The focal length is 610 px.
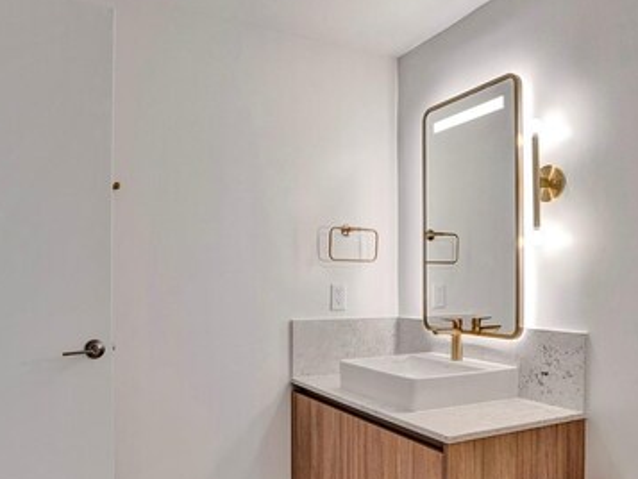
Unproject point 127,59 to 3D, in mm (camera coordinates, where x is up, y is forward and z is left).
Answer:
(681, 2399, 729)

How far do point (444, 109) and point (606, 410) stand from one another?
1360mm

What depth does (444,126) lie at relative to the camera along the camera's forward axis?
8.49 feet

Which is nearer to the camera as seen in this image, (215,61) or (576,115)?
(576,115)

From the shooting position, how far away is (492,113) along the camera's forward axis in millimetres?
2313

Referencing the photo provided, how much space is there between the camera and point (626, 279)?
181 cm

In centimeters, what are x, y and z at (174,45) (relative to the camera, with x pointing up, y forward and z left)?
(76, 248, 57)

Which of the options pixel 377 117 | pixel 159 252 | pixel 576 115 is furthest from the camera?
pixel 377 117

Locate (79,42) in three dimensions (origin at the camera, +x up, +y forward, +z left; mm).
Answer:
(684, 2198, 834)

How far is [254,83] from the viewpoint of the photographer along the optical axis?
263cm

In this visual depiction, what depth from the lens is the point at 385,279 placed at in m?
2.87

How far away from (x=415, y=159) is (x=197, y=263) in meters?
1.09

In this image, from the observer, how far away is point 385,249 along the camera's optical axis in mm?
2872

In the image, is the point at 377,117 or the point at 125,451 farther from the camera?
the point at 377,117

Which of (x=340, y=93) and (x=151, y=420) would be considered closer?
(x=151, y=420)

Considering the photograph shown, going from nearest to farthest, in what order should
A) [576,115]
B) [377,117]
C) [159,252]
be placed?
[576,115] → [159,252] → [377,117]

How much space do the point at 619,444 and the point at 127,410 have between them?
173 cm

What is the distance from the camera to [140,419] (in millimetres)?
2328

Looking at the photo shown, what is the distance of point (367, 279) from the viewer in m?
2.82

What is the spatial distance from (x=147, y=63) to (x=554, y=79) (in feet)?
4.97

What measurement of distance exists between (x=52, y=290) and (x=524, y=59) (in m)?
1.85

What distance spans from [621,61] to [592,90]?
119 mm

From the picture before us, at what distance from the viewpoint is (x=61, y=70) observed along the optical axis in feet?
7.10
